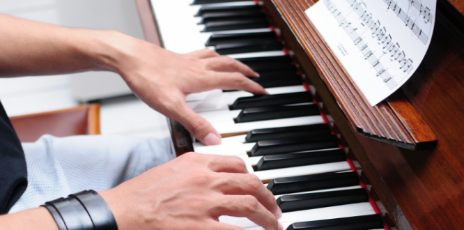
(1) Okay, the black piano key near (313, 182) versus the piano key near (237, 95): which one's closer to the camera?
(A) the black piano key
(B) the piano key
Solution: A
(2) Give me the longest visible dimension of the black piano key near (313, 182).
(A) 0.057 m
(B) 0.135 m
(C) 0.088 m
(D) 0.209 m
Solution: C
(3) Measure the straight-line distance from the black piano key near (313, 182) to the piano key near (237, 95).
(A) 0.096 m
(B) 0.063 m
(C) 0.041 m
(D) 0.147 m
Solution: D
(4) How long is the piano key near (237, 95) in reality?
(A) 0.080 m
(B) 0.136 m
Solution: B
